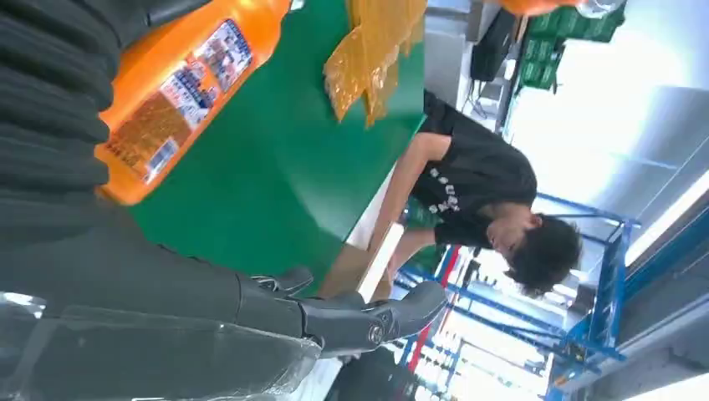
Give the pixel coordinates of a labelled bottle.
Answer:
(180,79)

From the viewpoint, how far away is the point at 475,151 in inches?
45.39

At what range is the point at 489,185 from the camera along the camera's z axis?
1216mm

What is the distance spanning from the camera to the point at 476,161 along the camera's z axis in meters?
1.163

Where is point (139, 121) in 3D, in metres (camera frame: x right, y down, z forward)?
(-0.163, -0.062, 0.270)

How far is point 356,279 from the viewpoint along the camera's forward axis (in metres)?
0.825

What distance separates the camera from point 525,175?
120.2 cm

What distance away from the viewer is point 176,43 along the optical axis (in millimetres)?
285

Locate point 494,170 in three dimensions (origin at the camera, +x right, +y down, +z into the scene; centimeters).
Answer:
(45.7, -11.0, 118.5)

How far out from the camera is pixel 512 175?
3.917 ft

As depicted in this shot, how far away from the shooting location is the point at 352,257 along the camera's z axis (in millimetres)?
862
